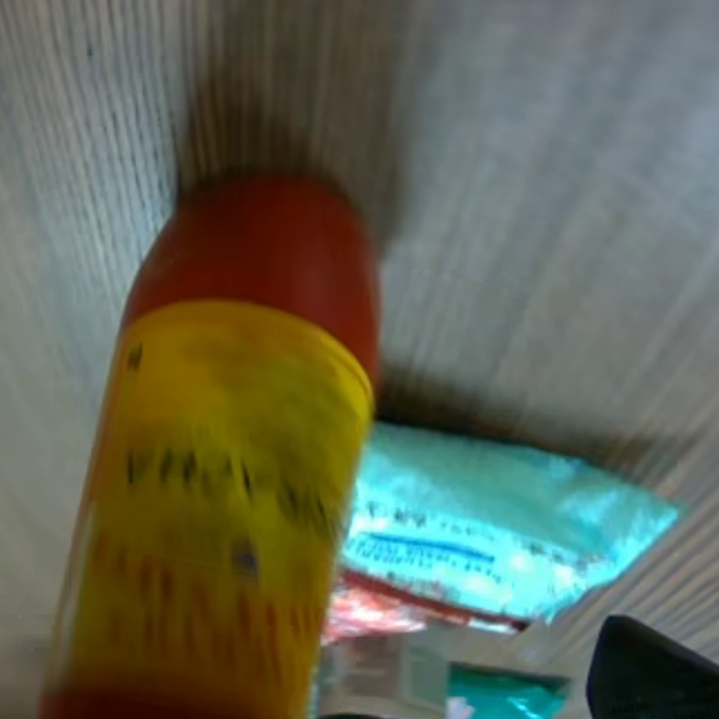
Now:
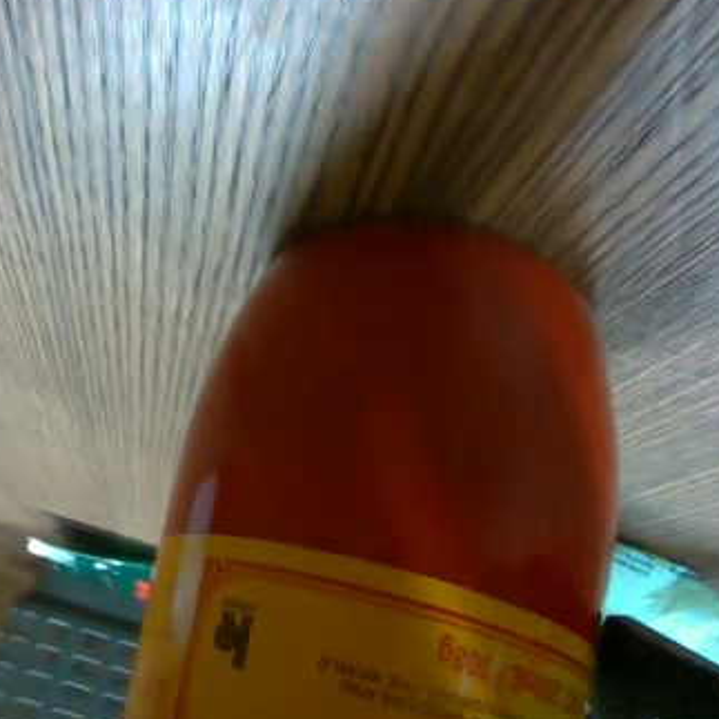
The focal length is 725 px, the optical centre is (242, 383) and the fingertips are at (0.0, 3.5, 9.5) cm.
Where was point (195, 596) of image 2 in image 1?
[119, 357]
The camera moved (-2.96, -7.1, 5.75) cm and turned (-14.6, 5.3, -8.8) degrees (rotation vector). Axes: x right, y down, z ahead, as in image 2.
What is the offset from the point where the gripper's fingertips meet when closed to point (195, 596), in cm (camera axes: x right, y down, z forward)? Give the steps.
In image 1: (119, 357)
Lens distortion: small
Without the rotation = (119, 357) rotated by (14.6, -5.3, 8.8) degrees = (62, 138)
Shift in y = 138 - 596 = -458 px
Pixels from centre = 138 - 383 = -245 px
Depth = (focal length · move down - pixels from centre · move ahead) / shift = (725 · (-7.1) - (-245) · 5.75) / (-458) = (-5147.5 - (-1408.75)) / (-458) = -3738.75 / (-458) = 8.2 cm
Right of the camera = (x - centre x) · depth / focal length = (195 - 242) · 8.2 / 725 = -0.5 cm
Down from the camera = (y - centre y) · depth / focal length = (596 - 383) · 8.2 / 725 = 2.4 cm
From the fingertips = (right, down, depth) - fingertips = (-0.5, 2.4, 8.2) - (0.0, 3.5, 9.5) = (-0.5, -1.1, -1.3) cm
Between the fingers? maybe
